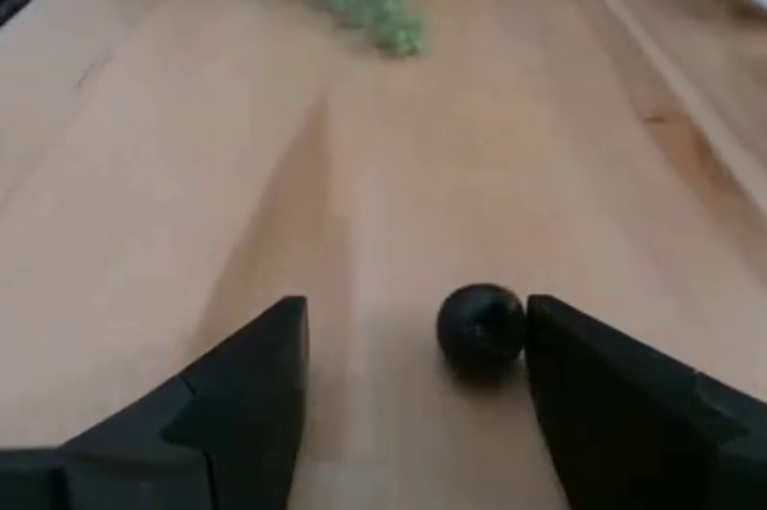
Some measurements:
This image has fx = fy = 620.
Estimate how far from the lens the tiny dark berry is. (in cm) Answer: 10.3 cm
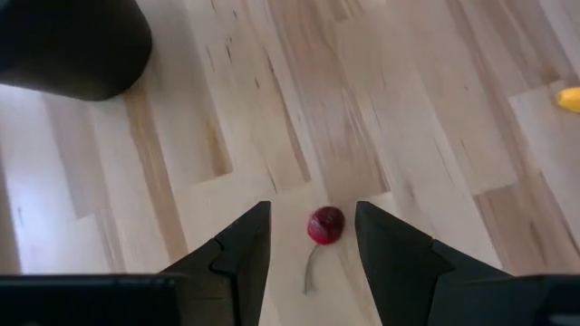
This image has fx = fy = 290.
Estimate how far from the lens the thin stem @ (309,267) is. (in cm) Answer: 18.1 cm
